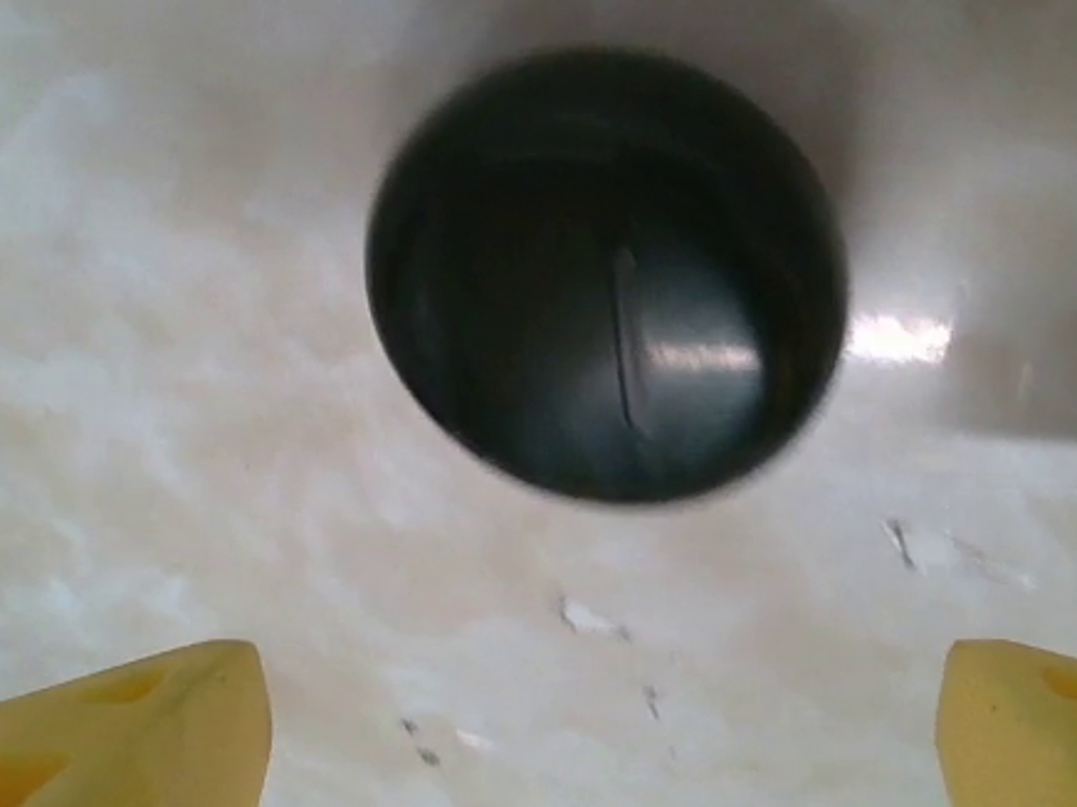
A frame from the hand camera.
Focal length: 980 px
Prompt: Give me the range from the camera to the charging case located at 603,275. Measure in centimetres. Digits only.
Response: 8.9

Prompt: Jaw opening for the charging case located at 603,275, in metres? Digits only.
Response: 0.049

